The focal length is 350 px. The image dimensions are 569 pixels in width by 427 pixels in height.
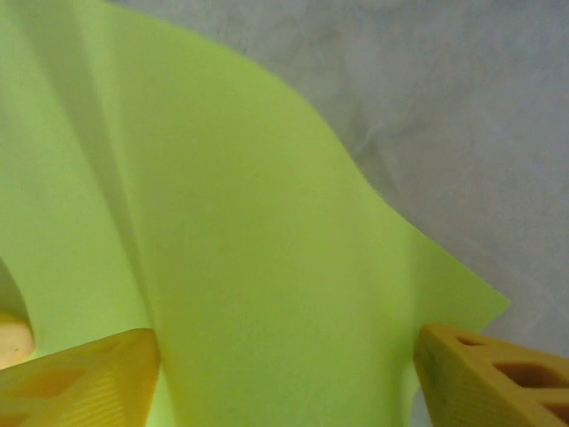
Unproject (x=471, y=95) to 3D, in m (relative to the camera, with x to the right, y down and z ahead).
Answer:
(0.044, -0.027, 0.079)

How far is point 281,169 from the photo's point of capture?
9.0cm

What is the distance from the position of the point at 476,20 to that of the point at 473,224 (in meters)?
0.046

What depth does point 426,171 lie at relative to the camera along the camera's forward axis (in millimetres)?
85

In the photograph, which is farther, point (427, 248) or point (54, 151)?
point (54, 151)

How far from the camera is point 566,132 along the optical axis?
7.6cm

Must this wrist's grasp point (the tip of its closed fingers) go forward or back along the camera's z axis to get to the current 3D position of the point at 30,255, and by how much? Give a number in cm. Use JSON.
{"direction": "forward", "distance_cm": 2.7}

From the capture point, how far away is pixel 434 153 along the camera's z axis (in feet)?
0.273

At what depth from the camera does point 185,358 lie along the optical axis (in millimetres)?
110

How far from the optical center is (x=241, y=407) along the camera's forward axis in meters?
0.108

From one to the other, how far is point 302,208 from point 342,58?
0.038m

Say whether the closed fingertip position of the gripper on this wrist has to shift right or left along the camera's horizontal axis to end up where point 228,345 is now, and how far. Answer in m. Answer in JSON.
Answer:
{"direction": "left", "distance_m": 0.017}

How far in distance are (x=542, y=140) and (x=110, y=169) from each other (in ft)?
0.370

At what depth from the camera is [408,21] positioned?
0.258 feet

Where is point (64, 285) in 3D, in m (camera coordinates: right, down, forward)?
(-0.074, 0.024, 0.119)

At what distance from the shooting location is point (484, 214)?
8.4 cm

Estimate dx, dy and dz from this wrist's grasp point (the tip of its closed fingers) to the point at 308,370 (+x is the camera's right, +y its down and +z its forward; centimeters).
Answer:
(0.6, 1.0, 0.7)

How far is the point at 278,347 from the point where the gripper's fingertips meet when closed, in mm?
8

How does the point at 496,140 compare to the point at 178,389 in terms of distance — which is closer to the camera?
the point at 496,140

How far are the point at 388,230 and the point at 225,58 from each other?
0.060 m

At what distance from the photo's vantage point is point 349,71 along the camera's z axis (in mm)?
84

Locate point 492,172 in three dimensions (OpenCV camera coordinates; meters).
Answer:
(0.050, -0.010, 0.081)

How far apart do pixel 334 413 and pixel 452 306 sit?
1.79 inches
